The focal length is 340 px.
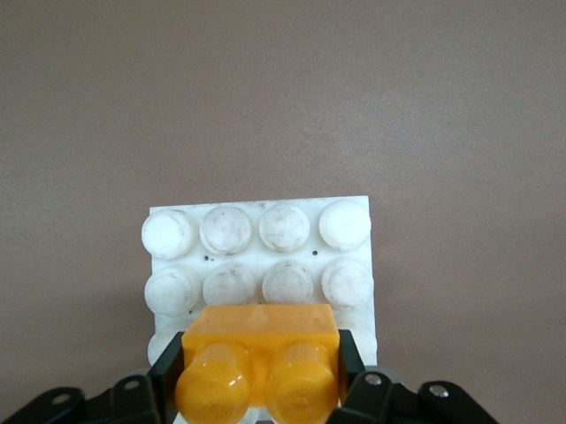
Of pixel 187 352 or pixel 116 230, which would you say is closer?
pixel 187 352

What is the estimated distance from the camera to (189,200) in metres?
0.21

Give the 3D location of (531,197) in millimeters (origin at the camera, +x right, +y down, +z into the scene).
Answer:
(144, -11, 200)

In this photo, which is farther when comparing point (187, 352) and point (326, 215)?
point (326, 215)

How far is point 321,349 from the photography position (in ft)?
0.43

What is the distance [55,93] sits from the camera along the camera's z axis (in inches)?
8.25

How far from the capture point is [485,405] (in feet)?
0.66

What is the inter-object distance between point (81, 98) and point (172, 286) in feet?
0.43

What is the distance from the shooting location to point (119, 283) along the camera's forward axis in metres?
0.21

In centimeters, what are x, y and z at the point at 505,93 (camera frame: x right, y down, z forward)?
(13.0, -7.3, 20.1)

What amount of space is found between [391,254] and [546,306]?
0.10 m

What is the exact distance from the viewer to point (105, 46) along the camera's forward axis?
0.21m

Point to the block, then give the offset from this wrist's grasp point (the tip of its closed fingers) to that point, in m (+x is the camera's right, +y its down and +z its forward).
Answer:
(258,350), offset (0.000, -0.010, -0.031)

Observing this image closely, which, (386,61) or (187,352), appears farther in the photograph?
(386,61)

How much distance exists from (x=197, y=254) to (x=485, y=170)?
17.8 cm

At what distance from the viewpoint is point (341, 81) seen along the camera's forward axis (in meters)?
0.20

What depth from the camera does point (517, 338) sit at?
0.654 ft

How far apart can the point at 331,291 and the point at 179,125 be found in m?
0.13
